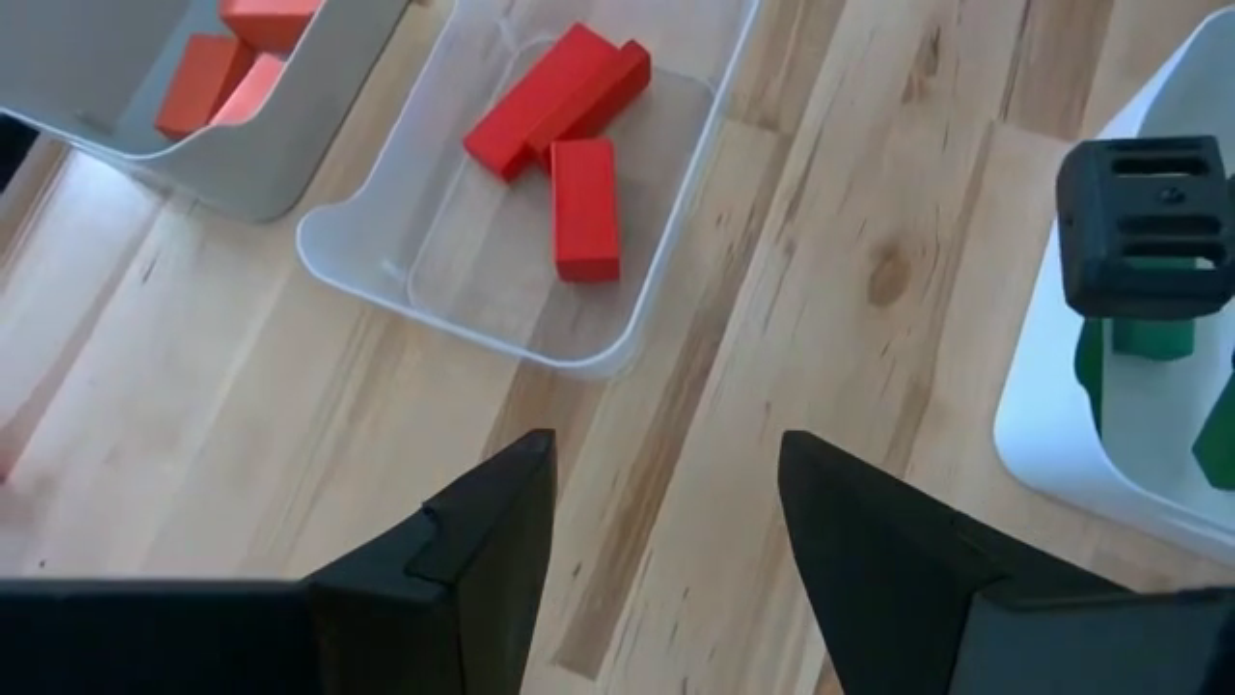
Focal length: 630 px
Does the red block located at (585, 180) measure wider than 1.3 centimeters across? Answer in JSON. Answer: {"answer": true}
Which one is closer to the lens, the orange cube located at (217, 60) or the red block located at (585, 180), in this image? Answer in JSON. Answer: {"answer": "red block"}
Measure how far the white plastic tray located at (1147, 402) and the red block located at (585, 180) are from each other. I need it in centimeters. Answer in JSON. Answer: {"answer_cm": 27.8}
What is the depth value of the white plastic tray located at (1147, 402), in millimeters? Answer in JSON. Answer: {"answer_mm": 284}
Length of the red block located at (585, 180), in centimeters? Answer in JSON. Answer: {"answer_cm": 6.6}
